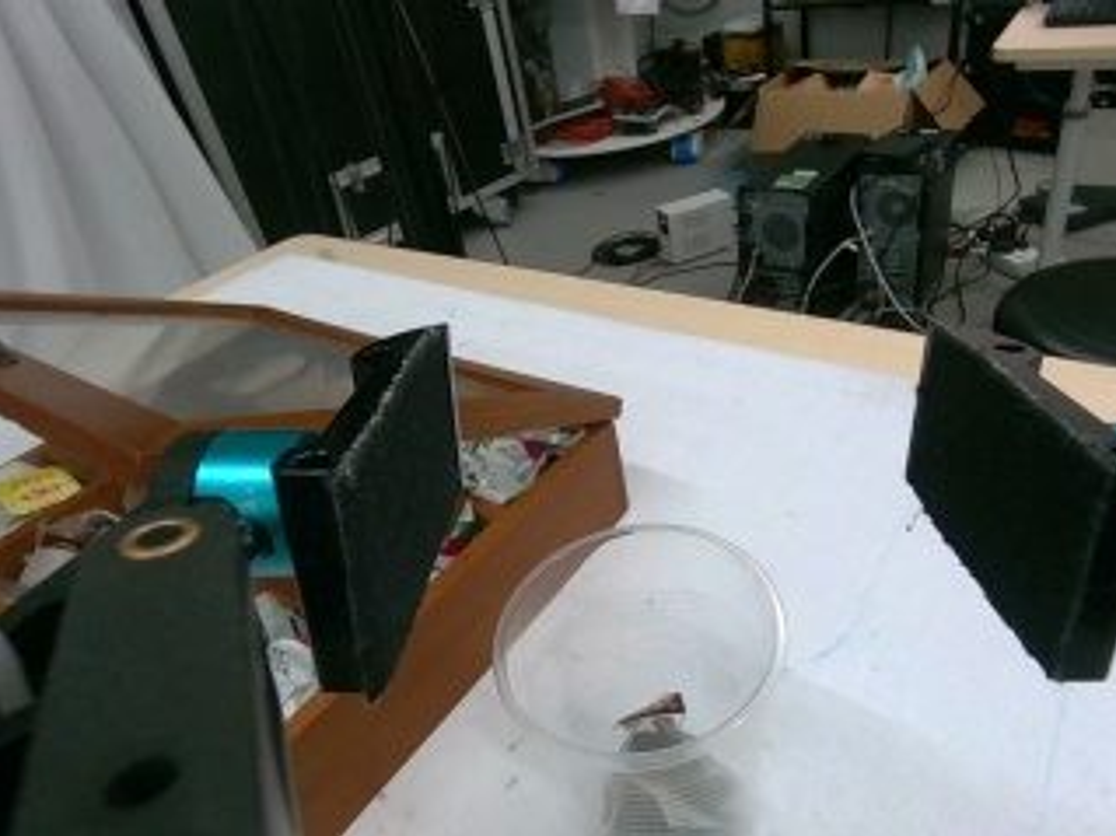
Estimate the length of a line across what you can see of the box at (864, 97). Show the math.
True size: about 69.1 cm
Edge pixels: (755, 112), (970, 84)
Size in the image = sqrt((970 - 755)^2 + (112 - 84)^2) = 217 px
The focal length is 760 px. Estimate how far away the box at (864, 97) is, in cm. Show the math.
Distance from the camera = focal length * true size / size in the image = 760 * 69.1 / 217 = 242.0 cm
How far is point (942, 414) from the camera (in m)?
0.10
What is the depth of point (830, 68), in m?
2.61
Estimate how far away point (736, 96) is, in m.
3.13
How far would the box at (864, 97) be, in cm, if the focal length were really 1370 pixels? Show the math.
Distance from the camera = focal length * true size / size in the image = 1370 * 69.1 / 217 = 436.3 cm
